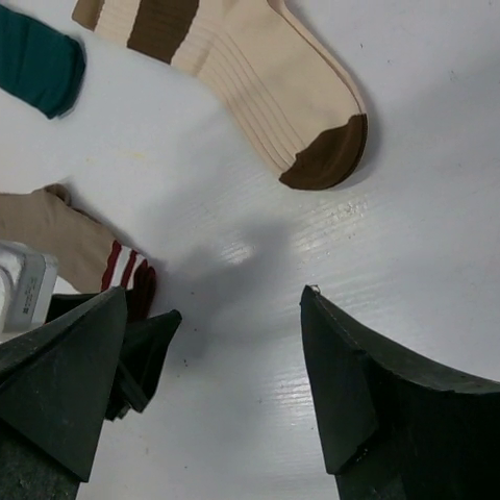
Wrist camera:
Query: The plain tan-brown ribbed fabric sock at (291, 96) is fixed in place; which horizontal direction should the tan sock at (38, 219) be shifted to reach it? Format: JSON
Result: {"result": "right"}
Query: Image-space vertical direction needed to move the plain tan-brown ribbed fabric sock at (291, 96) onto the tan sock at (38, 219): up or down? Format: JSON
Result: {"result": "down"}
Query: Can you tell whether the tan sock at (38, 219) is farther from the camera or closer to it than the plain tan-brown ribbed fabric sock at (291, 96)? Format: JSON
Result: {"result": "farther"}
